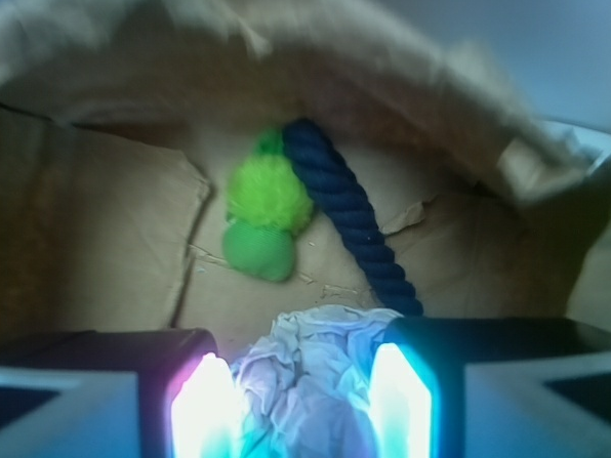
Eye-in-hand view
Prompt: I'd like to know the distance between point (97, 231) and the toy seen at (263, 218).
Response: 4.3 inches

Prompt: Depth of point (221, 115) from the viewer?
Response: 7.1 inches

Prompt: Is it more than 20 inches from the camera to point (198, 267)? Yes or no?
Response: no

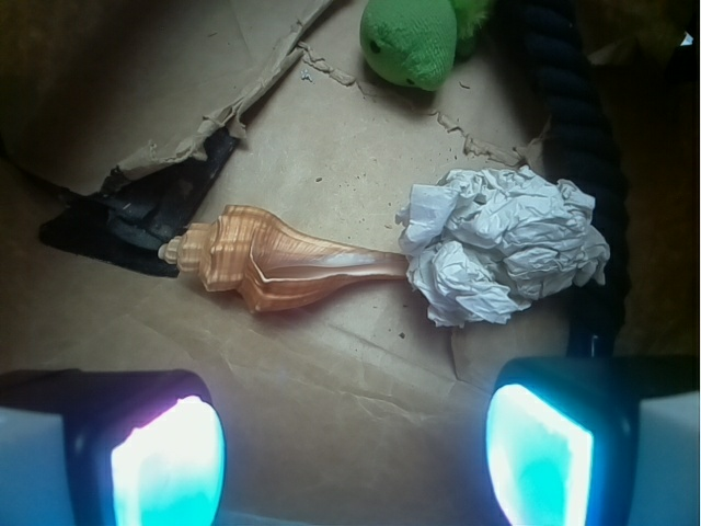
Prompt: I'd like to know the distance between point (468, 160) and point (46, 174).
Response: 5.5 inches

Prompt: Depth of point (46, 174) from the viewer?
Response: 4.3 inches

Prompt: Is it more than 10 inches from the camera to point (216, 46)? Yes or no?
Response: no

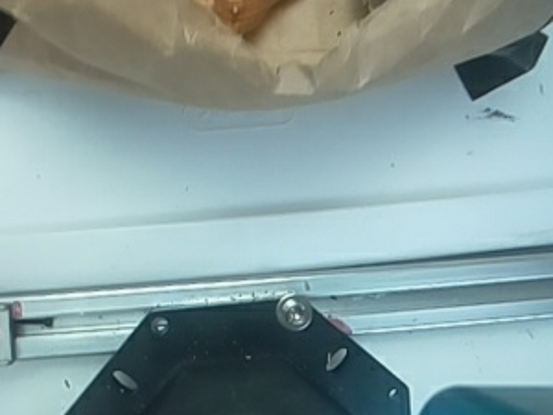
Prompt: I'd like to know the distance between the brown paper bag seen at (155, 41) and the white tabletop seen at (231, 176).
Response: 5.2 inches

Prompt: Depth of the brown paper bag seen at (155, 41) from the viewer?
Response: 6.2 inches

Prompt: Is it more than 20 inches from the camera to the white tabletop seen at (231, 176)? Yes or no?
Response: no

